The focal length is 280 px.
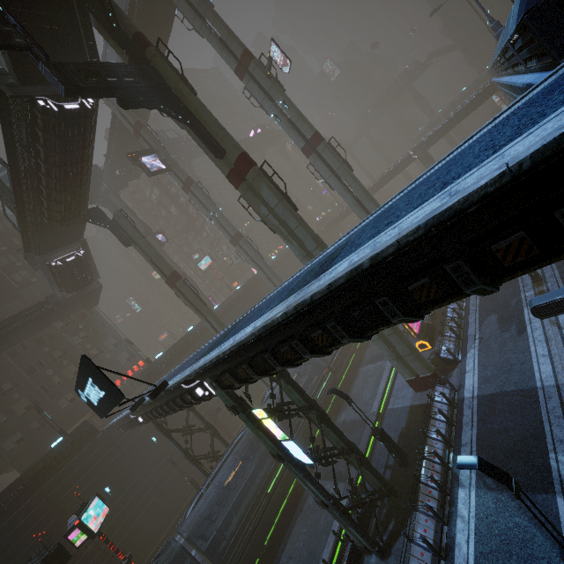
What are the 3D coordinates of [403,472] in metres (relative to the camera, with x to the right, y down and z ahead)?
(6.53, 10.28, 15.19)

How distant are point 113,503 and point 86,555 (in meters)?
3.81

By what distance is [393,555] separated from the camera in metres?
12.3

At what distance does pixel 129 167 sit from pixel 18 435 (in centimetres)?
3947

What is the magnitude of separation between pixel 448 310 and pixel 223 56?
1153 inches

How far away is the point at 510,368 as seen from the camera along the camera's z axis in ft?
51.1

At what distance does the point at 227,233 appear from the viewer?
36.2 metres

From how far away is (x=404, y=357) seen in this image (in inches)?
718

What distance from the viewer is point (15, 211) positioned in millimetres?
22922

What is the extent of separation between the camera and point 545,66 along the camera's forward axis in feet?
23.8

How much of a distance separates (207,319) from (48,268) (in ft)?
58.4

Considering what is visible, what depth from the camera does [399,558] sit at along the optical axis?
1209cm

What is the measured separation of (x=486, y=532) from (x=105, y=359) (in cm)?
4540

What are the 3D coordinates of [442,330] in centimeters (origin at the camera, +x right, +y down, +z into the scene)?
(1299, 388, 2278)

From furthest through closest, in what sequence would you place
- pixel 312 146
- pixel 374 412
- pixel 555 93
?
1. pixel 312 146
2. pixel 374 412
3. pixel 555 93

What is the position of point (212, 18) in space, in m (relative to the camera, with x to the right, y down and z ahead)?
(-5.86, -22.30, 23.91)

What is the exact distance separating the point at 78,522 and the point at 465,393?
24.5 m

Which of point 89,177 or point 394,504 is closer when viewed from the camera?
point 394,504

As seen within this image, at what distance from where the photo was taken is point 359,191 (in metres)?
25.0

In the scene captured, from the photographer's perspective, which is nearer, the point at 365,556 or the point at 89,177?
the point at 365,556

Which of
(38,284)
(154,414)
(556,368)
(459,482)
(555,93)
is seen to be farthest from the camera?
(38,284)

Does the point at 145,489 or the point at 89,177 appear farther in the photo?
the point at 145,489

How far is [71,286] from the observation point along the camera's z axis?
31531 millimetres
